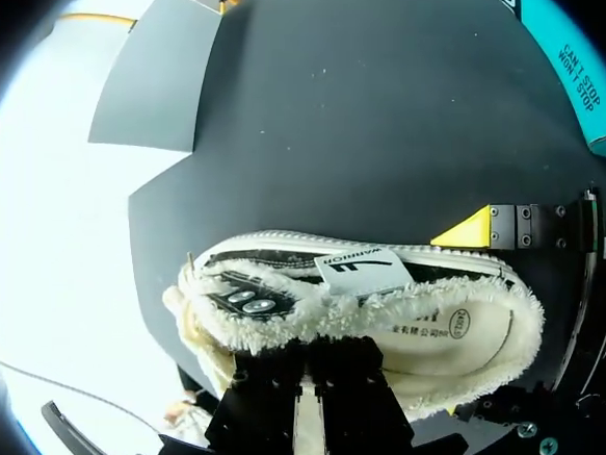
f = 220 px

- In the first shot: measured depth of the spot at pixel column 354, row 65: 130 millimeters.
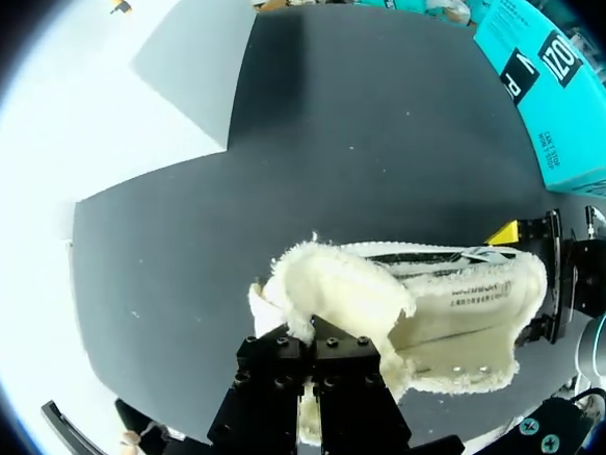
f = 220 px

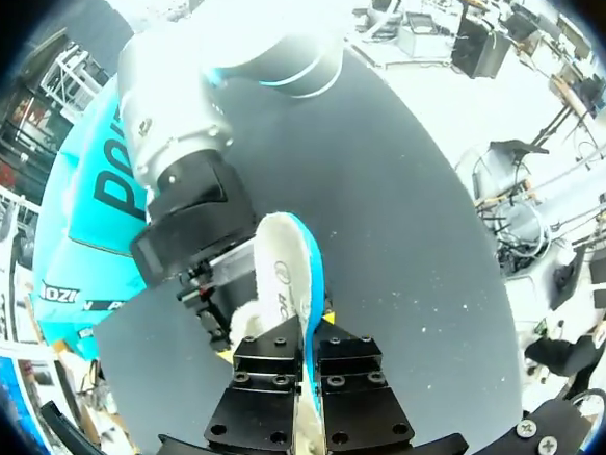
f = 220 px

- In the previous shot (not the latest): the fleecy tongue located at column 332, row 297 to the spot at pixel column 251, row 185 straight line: 127 millimeters.
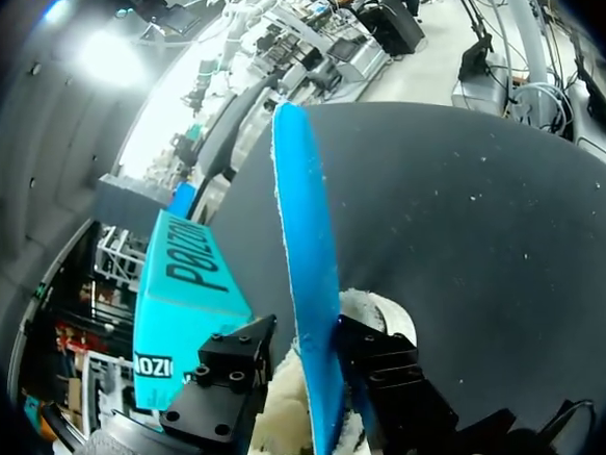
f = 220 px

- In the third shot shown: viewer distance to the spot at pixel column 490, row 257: 175 millimeters.
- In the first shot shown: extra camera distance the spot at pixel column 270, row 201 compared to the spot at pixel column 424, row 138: 65 millimeters.
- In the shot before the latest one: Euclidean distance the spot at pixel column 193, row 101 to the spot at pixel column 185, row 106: 8 millimeters.
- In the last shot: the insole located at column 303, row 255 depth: 91 millimeters.
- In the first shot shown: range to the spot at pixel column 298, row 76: 157 millimeters.
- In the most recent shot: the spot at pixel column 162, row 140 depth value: 4118 millimeters.
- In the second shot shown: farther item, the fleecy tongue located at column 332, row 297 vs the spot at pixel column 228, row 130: The spot at pixel column 228, row 130.
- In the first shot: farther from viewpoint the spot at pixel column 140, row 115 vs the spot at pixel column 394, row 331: The spot at pixel column 140, row 115.
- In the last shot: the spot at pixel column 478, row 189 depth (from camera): 137 millimeters.
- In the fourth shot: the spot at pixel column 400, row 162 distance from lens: 207 millimeters.
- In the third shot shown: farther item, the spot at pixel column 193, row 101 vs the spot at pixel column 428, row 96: The spot at pixel column 428, row 96.
